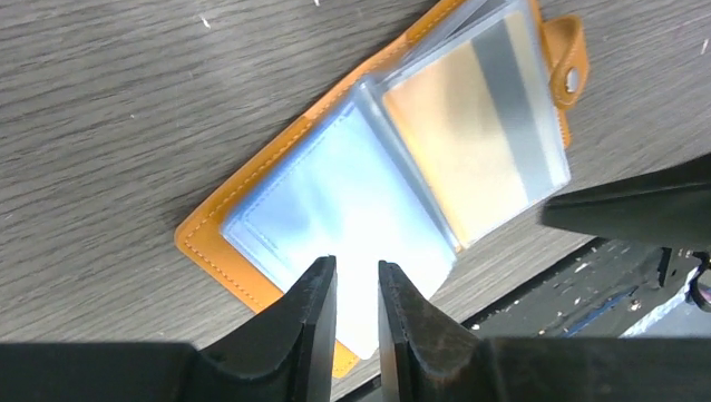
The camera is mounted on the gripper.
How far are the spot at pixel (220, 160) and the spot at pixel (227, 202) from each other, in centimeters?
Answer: 1.3 cm
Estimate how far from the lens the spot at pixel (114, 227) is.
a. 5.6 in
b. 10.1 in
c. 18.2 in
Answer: a
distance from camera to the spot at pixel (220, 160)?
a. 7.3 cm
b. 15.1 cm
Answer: b
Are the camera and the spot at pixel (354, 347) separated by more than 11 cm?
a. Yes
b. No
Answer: a
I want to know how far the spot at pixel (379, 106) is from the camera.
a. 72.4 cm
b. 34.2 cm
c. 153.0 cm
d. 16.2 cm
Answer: d
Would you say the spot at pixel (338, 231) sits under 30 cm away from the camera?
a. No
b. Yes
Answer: b
